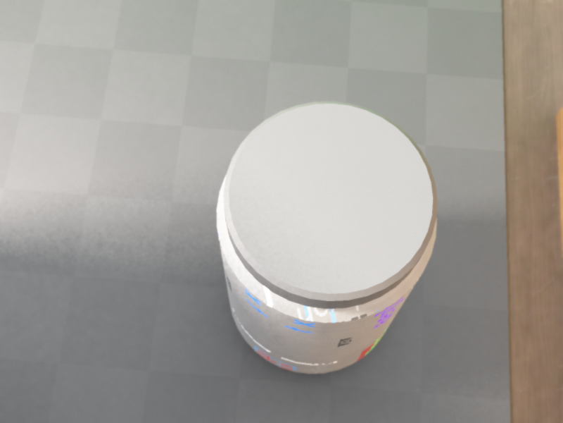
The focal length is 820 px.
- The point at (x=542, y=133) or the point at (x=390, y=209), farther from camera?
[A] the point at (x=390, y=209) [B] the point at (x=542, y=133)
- [B] the point at (x=542, y=133)
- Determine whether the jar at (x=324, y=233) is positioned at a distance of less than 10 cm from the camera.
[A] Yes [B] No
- [B] No
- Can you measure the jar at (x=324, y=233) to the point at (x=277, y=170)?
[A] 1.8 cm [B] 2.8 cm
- [B] 2.8 cm
